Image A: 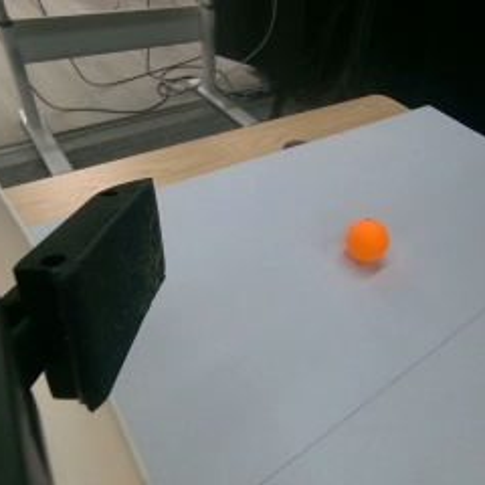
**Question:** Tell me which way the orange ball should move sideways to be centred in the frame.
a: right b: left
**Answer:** b

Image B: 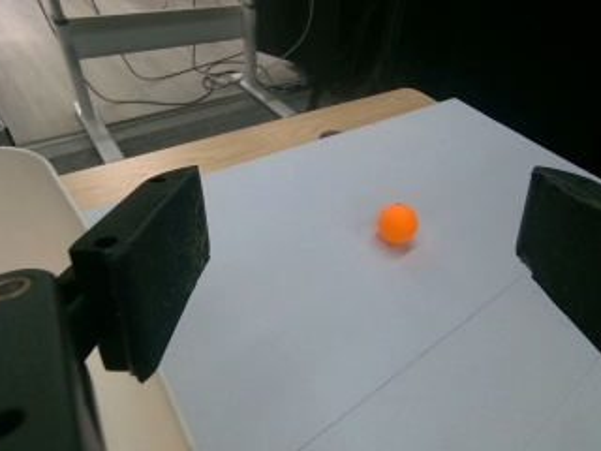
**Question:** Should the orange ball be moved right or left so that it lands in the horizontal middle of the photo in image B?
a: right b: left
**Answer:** b

